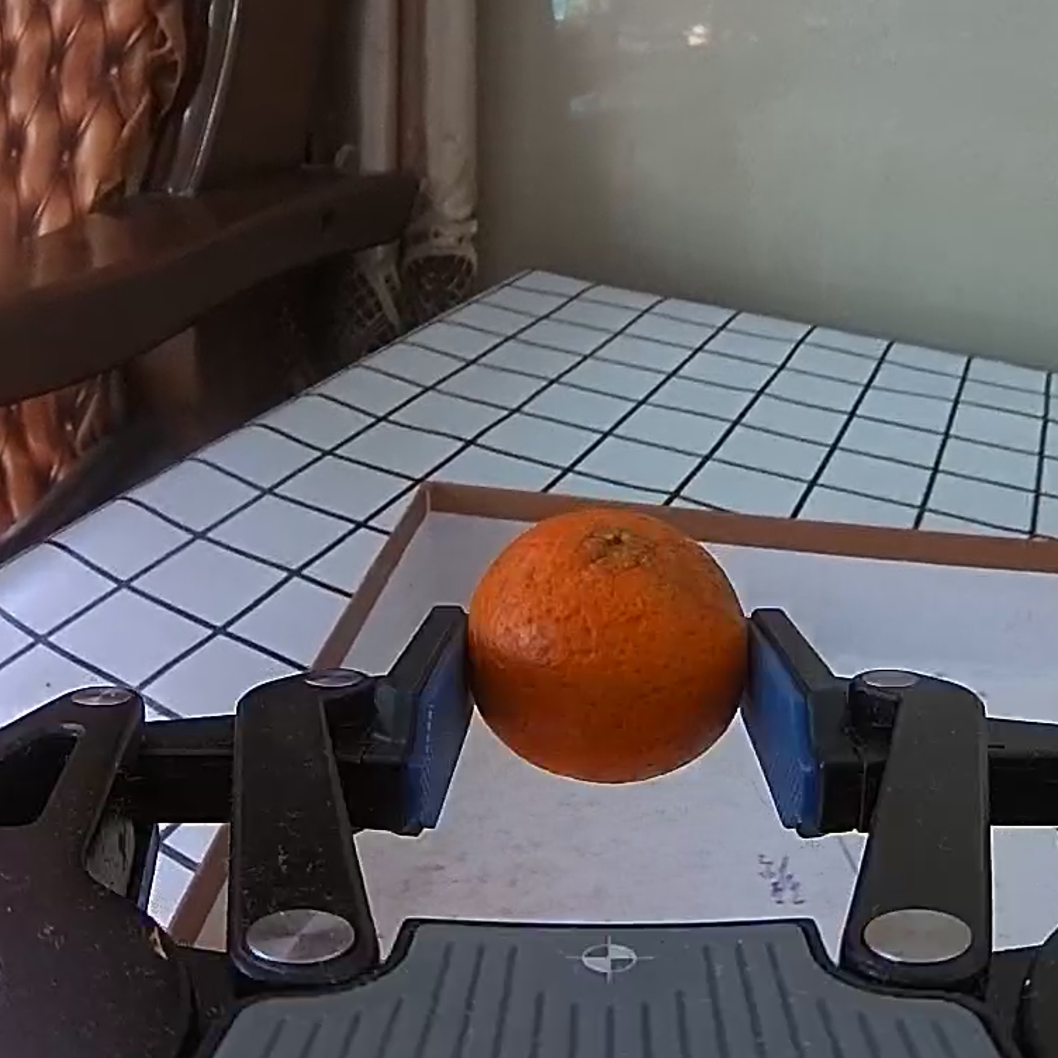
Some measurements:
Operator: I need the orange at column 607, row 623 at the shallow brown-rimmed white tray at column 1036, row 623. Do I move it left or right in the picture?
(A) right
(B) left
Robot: A
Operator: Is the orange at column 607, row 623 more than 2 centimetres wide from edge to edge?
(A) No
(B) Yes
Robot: B
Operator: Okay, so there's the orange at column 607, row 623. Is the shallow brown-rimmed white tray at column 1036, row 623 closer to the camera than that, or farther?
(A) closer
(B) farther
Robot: B
